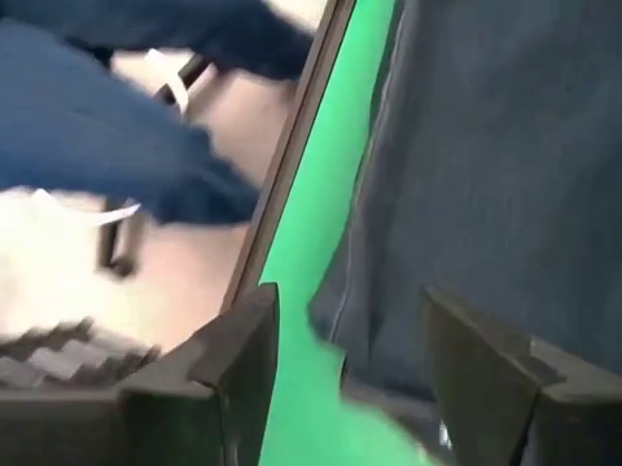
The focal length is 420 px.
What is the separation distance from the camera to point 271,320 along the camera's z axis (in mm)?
86

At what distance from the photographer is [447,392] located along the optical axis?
3.74 inches

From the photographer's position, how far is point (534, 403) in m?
0.062

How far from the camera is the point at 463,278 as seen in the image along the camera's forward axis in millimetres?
233

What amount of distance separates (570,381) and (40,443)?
2.52 inches

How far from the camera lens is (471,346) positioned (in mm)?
81

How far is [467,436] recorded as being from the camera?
0.084m

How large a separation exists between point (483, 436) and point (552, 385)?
2.5 centimetres

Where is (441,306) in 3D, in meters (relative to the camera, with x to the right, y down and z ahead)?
(0.029, 0.017, 0.094)

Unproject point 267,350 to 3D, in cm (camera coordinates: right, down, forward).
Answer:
(-0.9, 2.4, 8.4)

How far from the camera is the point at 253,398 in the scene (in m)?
0.074

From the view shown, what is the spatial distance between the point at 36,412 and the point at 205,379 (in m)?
0.026

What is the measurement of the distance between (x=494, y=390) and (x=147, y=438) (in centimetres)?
6.0

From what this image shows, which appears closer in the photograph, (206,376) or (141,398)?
(141,398)

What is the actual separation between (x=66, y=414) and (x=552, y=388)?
60 mm

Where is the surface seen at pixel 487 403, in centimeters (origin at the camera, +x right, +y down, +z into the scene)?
(3.3, 3.1, 7.6)

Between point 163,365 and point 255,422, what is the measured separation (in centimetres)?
2.5

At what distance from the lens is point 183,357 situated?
66 mm

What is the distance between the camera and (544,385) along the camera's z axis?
6.0cm
